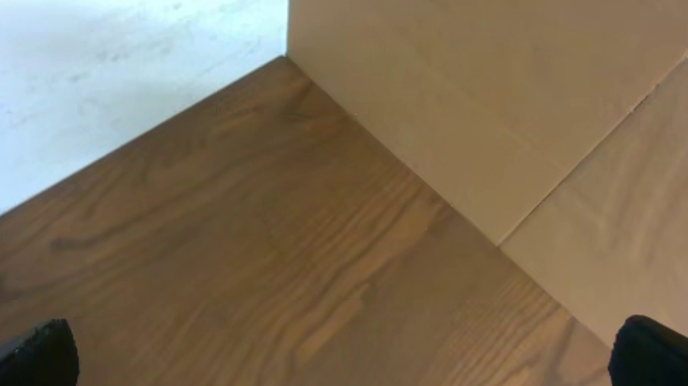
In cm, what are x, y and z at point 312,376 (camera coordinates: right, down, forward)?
(-3.3, 19.3, 49.9)

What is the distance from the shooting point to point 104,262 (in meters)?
0.535

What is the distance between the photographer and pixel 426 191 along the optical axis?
24.75 inches

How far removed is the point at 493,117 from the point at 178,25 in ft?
1.195

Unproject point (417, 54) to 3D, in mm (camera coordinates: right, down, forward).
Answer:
(79, -149, 505)

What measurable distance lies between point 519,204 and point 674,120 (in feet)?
0.650

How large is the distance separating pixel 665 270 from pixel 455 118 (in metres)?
0.248

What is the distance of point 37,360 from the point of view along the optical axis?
84mm

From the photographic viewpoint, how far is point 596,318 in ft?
1.737

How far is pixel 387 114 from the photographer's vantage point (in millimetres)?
609

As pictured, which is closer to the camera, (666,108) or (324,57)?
(666,108)

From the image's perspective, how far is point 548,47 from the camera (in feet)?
1.255

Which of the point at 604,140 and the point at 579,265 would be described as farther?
the point at 579,265

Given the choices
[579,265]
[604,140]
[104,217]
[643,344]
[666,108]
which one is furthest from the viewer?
[104,217]

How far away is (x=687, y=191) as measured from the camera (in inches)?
14.36

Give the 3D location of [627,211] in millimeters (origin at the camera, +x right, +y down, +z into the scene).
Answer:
(255, 17, 418)

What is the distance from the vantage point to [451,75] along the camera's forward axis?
1.589 ft

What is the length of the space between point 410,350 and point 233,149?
33.6 cm

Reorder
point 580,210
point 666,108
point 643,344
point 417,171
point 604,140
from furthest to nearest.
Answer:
point 417,171 > point 580,210 > point 604,140 > point 666,108 > point 643,344

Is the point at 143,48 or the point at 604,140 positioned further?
the point at 143,48

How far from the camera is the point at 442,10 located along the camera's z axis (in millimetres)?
444

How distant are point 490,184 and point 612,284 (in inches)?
6.39

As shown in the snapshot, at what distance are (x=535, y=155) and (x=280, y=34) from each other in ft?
1.342
